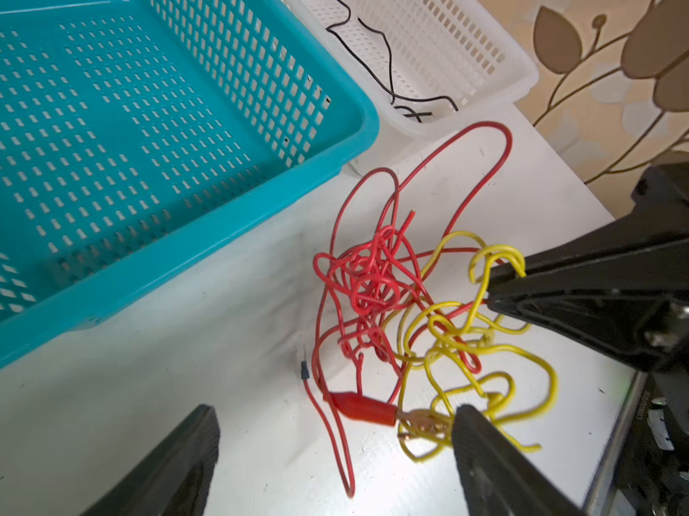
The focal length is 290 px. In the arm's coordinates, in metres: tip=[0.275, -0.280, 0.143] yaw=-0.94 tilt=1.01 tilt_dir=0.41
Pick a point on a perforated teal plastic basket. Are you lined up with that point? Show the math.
Perforated teal plastic basket: pixel (126, 127)
Spot straight below the gripper: (274, 426)
Error right in the picture ≈ -0.150 m
Error up in the picture ≈ 0.217 m
Picture right, in the arm's axes = (cos(yaw), sin(yaw)) = (cos(-0.94), sin(-0.94)) = (0.590, -0.808)
Picture up, in the arm's axes = (-sin(yaw), cos(yaw)) = (0.808, 0.590)
Move = error right × picture right + error up × picture up = -0.150 × (0.590, -0.808) + 0.217 × (0.808, 0.590) = (0.087, 0.249) m
New position = tip + move = (0.275, -0.280) + (0.087, 0.249) = (0.362, -0.031) m
Distance to move = √(0.087² + 0.249²) = 0.264 m
Lined up (within 0.02 m)? 0.264 ≥ 0.02, so no
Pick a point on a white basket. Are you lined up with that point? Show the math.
White basket: pixel (456, 56)
Spot straight below the gripper: (274, 426)
Error right in the picture ≈ 0.188 m
Error up in the picture ≈ 0.394 m
Picture right, in the arm's axes = (cos(yaw), sin(yaw)) = (cos(-0.94), sin(-0.94)) = (0.590, -0.808)
Picture up, in the arm's axes = (-sin(yaw), cos(yaw)) = (0.808, 0.590)
Move = error right × picture right + error up × picture up = 0.188 × (0.590, -0.808) + 0.394 × (0.808, 0.590) = (0.429, 0.081) m
New position = tip + move = (0.275, -0.280) + (0.429, 0.081) = (0.704, -0.199) m
Distance to move = √(0.429² + 0.081²) = 0.437 m
Lined up (within 0.02 m)? 0.437 ≥ 0.02, so no
